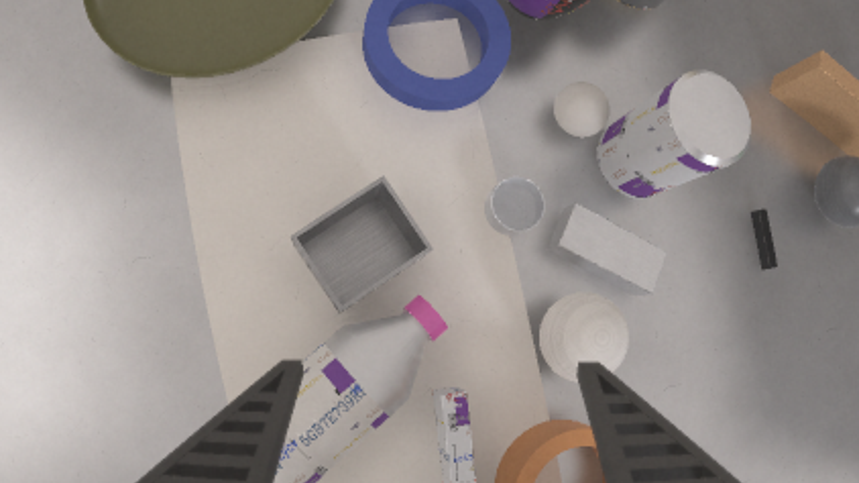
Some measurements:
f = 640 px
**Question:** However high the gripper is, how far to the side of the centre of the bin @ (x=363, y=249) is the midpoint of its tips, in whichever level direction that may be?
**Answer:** 6.4 cm

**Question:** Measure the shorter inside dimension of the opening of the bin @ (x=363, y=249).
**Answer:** 5.2 cm

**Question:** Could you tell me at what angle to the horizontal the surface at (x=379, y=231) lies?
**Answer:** 0 deg

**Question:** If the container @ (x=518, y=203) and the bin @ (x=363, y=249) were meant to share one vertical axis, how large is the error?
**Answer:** 11.7 cm

